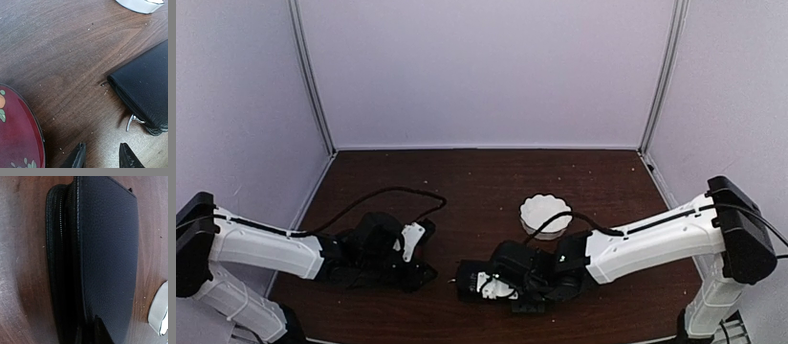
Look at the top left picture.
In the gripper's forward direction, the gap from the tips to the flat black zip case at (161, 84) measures 7 centimetres.
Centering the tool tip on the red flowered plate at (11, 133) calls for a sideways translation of 11 centimetres to the left.
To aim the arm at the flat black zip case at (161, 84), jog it 8 centimetres to the right and 3 centimetres up.
